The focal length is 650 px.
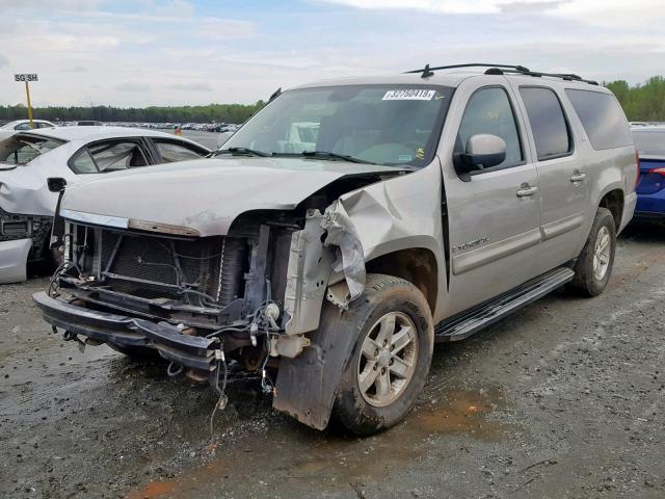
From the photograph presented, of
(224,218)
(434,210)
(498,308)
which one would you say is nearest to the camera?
(224,218)

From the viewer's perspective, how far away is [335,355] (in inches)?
126

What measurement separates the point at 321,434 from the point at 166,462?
0.83 metres

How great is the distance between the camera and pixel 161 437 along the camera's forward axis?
3543 mm

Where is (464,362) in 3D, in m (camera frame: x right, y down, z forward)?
(0.95, 0.81, 4.70)

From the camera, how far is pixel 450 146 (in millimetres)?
4070

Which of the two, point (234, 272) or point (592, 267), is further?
point (592, 267)

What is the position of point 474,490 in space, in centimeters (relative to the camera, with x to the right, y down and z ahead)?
(66, 112, 305)

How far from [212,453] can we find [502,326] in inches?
119

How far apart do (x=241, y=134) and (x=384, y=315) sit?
2173 mm

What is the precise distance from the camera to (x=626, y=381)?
4.37m

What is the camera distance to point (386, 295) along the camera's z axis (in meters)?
3.43

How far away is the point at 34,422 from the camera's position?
3756 mm

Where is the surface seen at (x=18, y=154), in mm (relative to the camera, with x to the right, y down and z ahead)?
(-3501, -1059, 7285)

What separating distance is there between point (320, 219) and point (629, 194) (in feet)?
15.8

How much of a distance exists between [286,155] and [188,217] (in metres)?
1.46

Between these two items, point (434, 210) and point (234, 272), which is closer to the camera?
point (234, 272)

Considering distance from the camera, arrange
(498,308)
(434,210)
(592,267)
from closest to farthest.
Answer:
(434,210), (498,308), (592,267)

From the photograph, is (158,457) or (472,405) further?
(472,405)

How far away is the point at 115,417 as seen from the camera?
12.5 ft

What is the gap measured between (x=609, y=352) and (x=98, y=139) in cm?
556

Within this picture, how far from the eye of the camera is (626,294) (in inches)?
259

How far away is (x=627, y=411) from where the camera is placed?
390 cm
